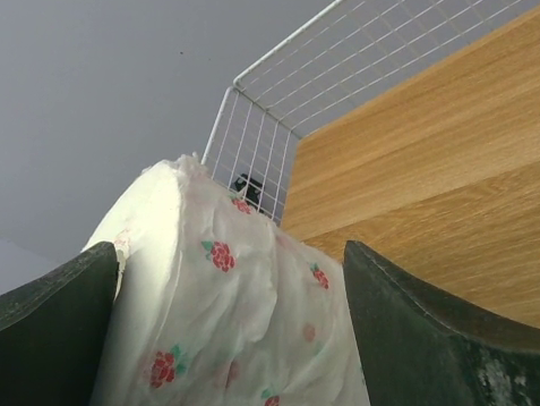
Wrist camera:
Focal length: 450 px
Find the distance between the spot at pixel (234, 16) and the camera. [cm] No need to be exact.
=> 44
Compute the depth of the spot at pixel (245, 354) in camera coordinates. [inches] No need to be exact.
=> 5
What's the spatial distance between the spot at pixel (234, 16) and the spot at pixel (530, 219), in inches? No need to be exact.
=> 14
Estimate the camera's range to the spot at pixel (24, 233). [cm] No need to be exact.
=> 79
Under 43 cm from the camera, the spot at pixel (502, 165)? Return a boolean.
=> True
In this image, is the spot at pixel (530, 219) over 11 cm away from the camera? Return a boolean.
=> True
